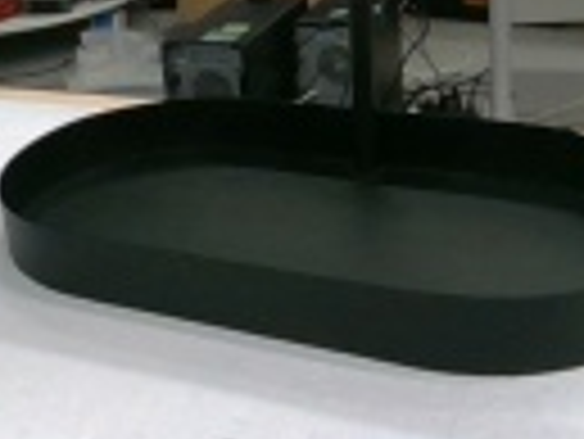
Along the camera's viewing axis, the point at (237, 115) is 51.2 centimetres out.
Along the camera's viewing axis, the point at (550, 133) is 44.9 centimetres out.
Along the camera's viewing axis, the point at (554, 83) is 251.4 centimetres out.
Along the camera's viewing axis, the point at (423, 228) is 43.7 centimetres out.
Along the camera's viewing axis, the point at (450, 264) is 40.6 centimetres out.
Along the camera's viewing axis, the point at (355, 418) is 32.6 centimetres out.
